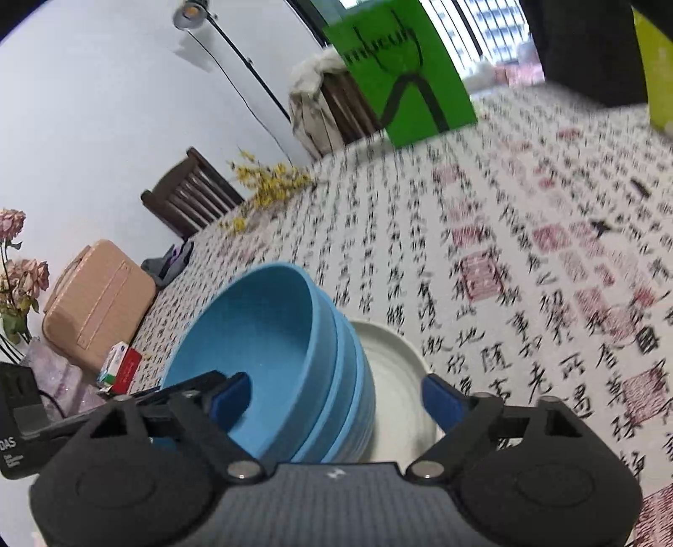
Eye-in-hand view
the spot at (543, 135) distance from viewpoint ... 14.2 inches.
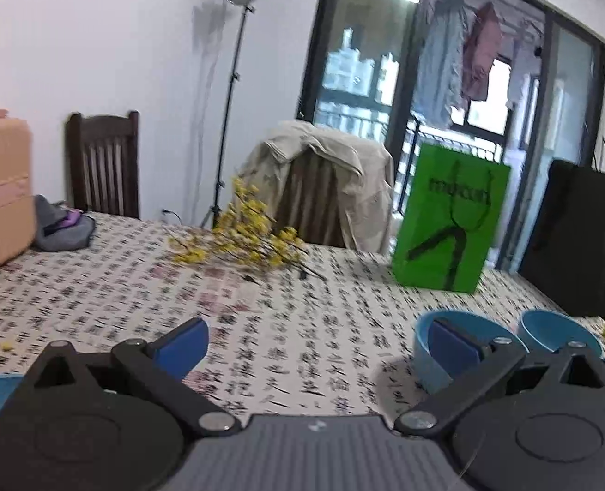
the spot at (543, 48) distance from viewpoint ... 73.5 inches.
